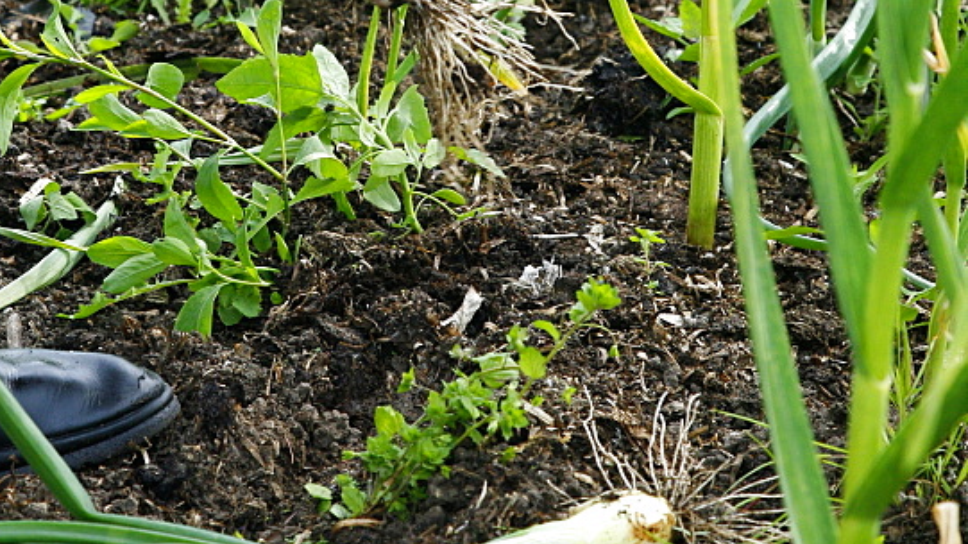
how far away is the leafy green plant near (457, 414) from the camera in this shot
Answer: The depth is 1057 mm.
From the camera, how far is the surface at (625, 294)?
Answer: 1157 mm from the camera.
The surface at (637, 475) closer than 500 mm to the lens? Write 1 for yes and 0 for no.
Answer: 0
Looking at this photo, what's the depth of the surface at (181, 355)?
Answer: 1176 mm from the camera.
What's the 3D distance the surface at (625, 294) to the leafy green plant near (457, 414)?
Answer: Approximately 137 mm.
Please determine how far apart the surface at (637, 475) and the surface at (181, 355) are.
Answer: About 248 mm apart.
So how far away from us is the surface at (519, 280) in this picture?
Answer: 1182 mm from the camera.
